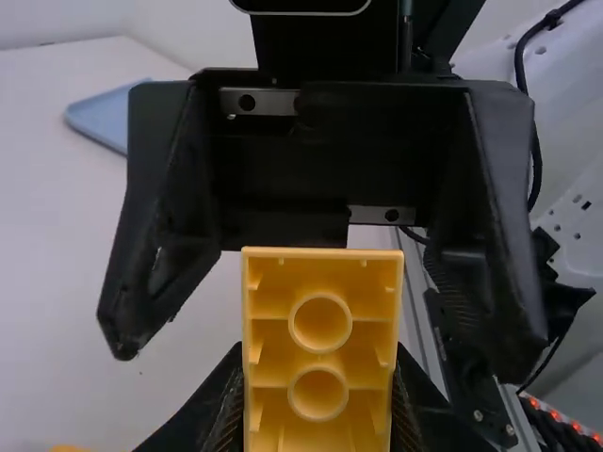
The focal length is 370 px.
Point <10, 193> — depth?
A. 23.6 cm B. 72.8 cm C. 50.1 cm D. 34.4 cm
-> D.
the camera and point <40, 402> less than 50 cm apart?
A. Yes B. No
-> A.
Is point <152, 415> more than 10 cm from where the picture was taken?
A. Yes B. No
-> A.
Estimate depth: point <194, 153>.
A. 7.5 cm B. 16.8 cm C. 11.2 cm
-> C.
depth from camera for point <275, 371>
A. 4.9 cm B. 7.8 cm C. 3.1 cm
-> B.
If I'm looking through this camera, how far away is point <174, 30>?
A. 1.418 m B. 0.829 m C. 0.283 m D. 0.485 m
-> B.
